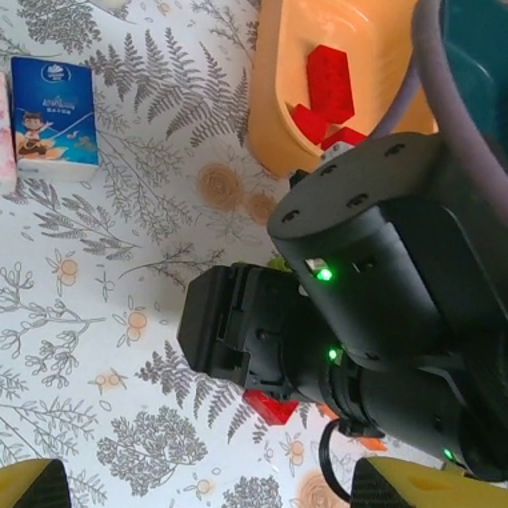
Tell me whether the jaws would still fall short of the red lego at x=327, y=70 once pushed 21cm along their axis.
yes
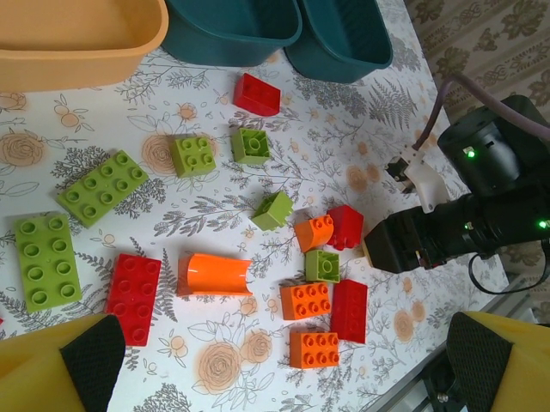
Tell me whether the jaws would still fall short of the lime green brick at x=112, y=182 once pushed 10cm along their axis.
yes
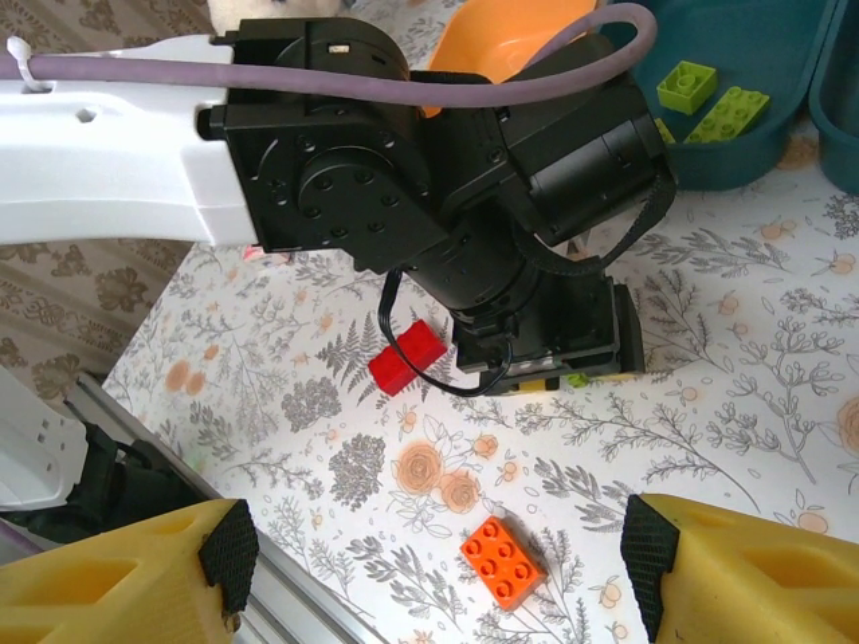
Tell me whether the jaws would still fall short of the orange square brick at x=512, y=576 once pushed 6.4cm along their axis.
yes
